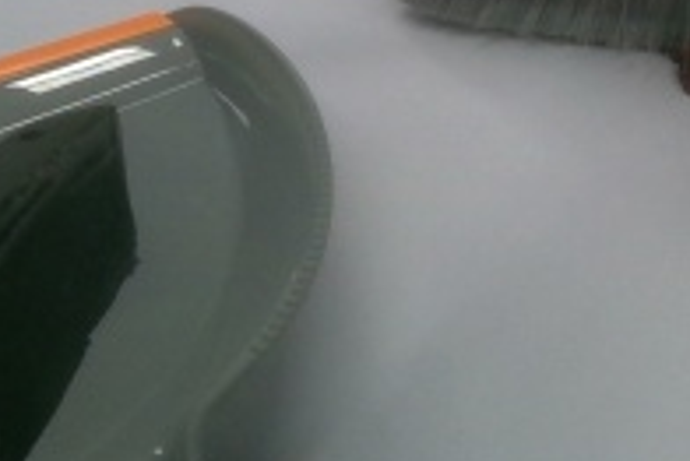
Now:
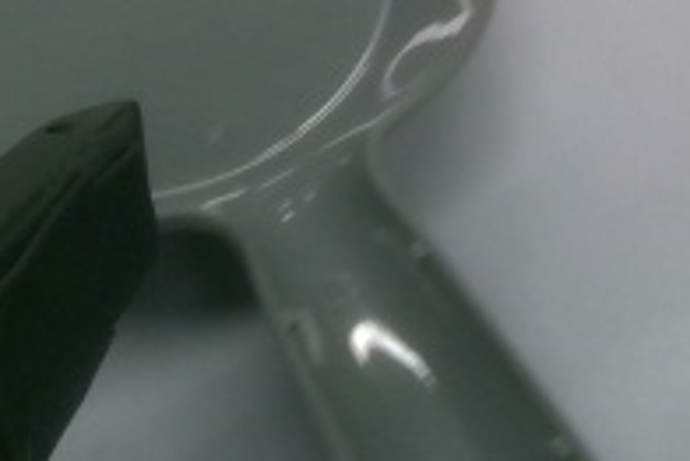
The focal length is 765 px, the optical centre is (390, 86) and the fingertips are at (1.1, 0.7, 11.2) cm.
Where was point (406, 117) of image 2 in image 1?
[242, 379]
